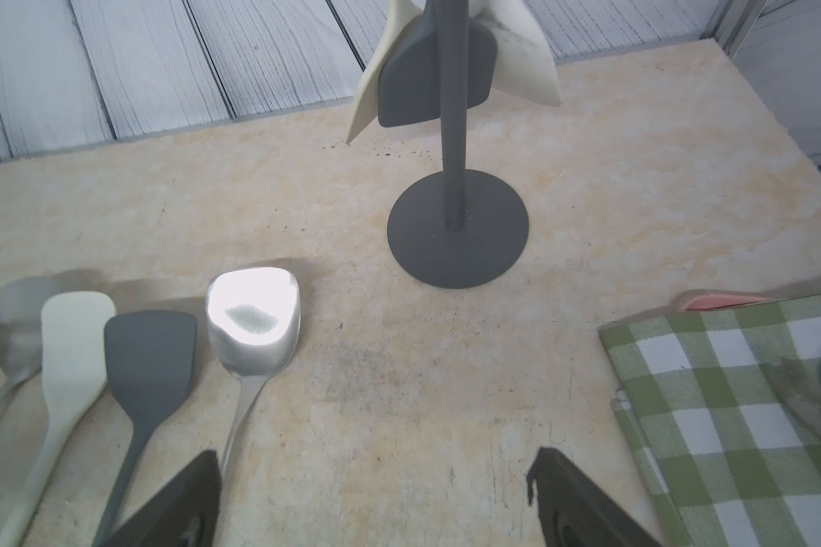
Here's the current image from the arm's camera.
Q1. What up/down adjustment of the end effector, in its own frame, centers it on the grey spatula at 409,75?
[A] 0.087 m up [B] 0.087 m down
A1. A

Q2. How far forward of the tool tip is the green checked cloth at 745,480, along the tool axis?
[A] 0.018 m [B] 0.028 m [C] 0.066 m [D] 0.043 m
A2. C

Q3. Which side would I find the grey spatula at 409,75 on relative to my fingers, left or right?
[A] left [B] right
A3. B

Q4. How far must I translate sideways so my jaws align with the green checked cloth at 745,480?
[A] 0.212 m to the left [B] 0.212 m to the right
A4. B

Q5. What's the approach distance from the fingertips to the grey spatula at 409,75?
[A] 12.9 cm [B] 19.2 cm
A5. B

